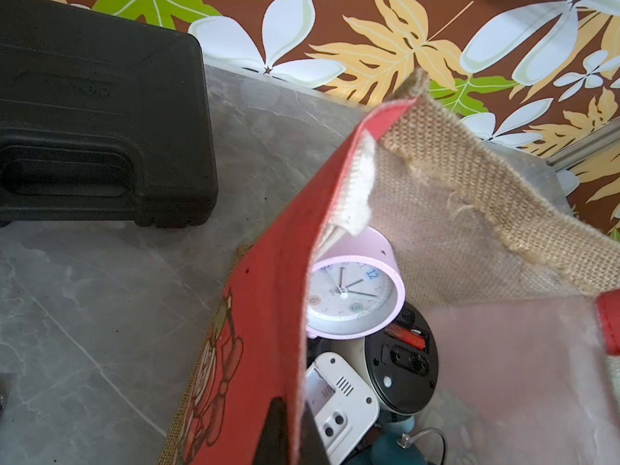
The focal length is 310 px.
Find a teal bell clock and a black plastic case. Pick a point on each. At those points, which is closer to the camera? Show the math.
Teal bell clock: at (399, 461), depth: about 20.5 cm
Black plastic case: at (27, 110), depth: about 23.5 cm
Depths: 20.5 < 23.5
Answer: teal bell clock
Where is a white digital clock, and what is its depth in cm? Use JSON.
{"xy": [339, 400], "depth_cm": 21.1}
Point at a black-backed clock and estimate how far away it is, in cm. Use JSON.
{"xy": [403, 361], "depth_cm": 24.0}
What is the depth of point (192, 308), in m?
0.297
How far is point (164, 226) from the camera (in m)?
0.303
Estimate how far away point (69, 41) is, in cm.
26.8
